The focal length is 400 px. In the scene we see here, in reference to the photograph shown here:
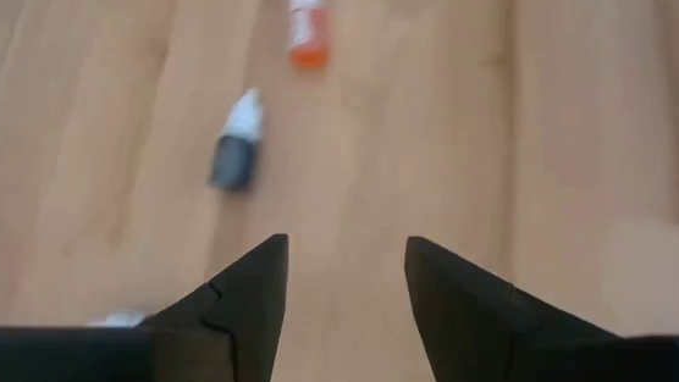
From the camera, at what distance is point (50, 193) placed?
0.192 m

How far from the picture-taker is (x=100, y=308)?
0.591ft

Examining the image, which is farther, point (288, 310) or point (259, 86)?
point (259, 86)

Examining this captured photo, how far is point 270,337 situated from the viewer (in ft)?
0.277

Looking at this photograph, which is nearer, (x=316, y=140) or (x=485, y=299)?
(x=485, y=299)

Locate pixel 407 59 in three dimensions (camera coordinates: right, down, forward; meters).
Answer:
(0.035, -0.068, 0.205)

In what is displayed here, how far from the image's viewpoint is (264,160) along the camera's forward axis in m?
0.194

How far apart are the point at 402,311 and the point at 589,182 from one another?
10.7cm

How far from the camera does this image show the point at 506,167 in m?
0.193

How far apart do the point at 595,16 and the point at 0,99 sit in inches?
12.60

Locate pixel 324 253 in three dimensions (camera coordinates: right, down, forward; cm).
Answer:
(-0.7, 2.9, 18.5)

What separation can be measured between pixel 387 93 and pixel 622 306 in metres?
0.142

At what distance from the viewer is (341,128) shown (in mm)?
198

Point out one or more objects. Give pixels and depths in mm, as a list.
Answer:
- white cap (244, 118): 183 mm

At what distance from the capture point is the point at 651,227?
187 millimetres

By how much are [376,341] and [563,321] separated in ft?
0.403

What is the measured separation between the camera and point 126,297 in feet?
0.594

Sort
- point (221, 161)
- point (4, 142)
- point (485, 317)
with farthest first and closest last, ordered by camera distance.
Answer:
point (4, 142)
point (221, 161)
point (485, 317)
